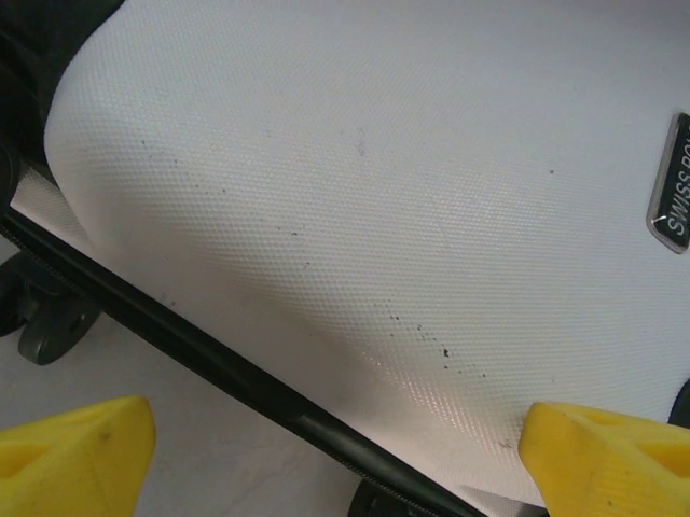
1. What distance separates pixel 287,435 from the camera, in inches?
11.2
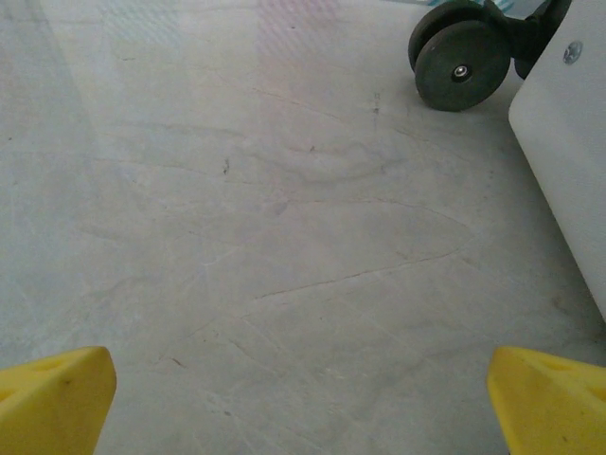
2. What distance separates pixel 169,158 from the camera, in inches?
8.2
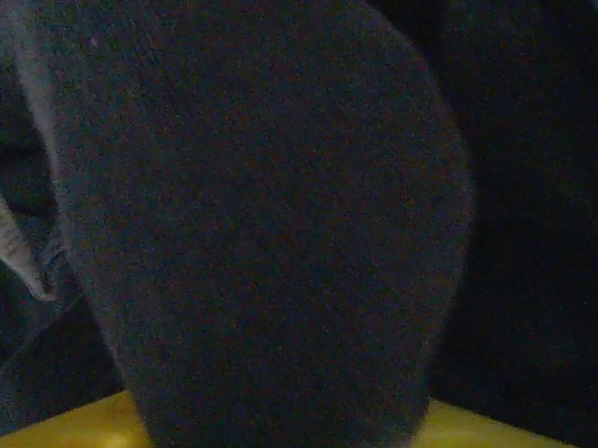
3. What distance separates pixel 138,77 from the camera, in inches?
2.4
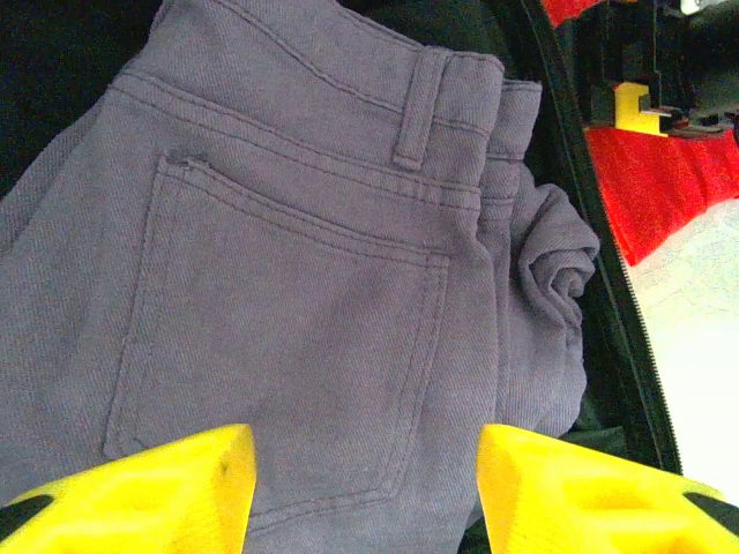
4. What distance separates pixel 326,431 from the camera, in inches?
7.1
